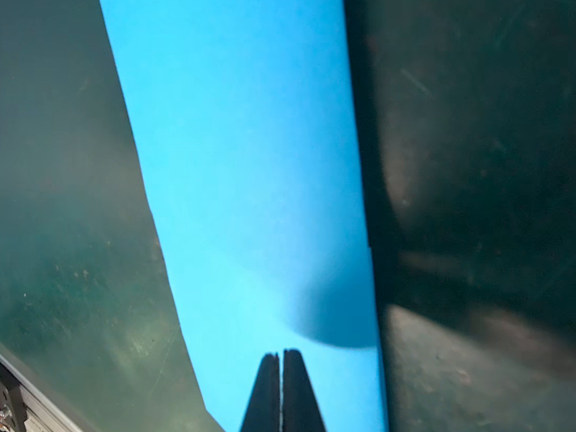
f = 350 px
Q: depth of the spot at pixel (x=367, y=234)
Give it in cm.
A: 10.5 cm.
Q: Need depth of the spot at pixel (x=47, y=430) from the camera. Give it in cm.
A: Depth: 35.2 cm.
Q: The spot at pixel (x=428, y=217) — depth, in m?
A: Maybe 0.095 m.
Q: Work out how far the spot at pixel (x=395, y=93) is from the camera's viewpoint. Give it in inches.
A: It's roughly 3.4 in from the lens.
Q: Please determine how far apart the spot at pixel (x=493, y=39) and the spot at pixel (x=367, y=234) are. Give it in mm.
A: 55 mm or so.
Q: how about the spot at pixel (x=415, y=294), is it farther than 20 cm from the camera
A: No.
